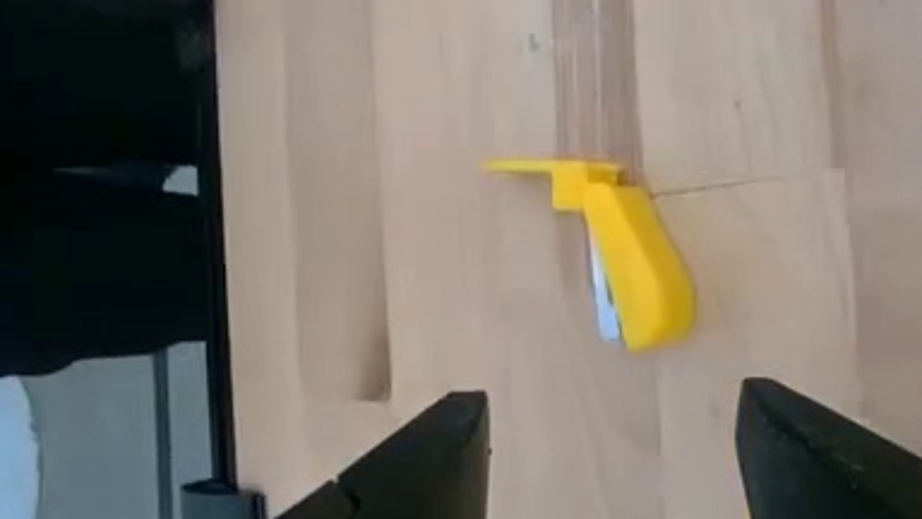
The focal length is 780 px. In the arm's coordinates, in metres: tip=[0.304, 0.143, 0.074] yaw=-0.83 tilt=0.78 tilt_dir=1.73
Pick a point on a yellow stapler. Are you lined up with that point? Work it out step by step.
Yellow stapler: pixel (642, 263)
Where the gripper would land if lowered straight down: (806, 379)
Error right in the image ≈ -0.031 m
Error up in the image ≈ 0.026 m
Image right, in the arm's axes = (cos(yaw), sin(yaw)) = (cos(-0.83), sin(-0.83)) = (0.675, -0.738)
Image up, in the arm's axes = (-sin(yaw), cos(yaw)) = (0.738, 0.675)
Move = error right × image right + error up × image up = -0.031 × (0.675, -0.738) + 0.026 × (0.738, 0.675) = (-0.002, 0.040) m
Goal = tip + move = (0.304, 0.143) + (-0.002, 0.040) = (0.302, 0.183) m
Length of the move = √((-0.002)² + 0.040²) = 0.040 m
Lined up (within 0.02 m)? 0.040 ≥ 0.02, so no
